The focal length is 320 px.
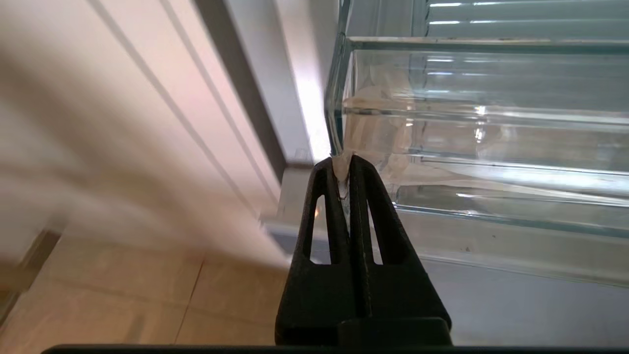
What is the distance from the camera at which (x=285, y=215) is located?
28.4 cm

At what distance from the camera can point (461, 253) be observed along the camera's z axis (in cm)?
24.3

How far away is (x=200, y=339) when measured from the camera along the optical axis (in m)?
0.928

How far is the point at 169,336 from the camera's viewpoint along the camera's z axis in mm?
949
